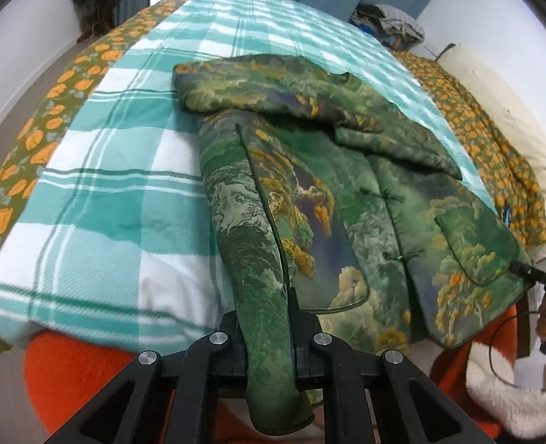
The distance between the lens and the spot at <421, 299> is 219 millimeters.
Measured from the camera, the spot at <299, 94> is 309 millimeters away.
The distance from the camera to the spot at <372, 70> comes out to 660 millimeters.
Taking depth into account, the spot at <383, 87> and the spot at <299, 94> are 519 millimeters apart.
Of the spot at <438, 91> and the spot at <441, 141>, nearest the camera position is the spot at <441, 141>.
The spot at <407, 271> and the spot at <383, 87> differ in depth, and the closer of them is the spot at <407, 271>.
